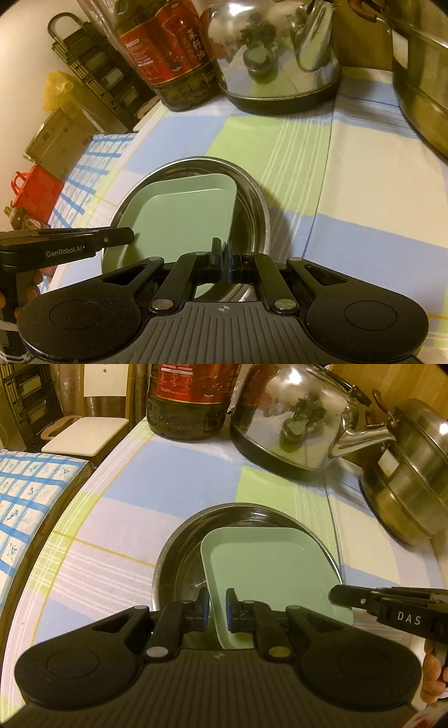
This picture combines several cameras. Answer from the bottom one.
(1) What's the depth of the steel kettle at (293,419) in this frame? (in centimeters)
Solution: 28
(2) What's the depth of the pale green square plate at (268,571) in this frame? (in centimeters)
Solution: 20
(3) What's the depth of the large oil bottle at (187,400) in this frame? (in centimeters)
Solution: 27
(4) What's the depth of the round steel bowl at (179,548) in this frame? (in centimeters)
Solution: 20
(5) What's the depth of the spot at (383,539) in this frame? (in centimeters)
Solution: 33
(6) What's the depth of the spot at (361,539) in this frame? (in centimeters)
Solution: 31
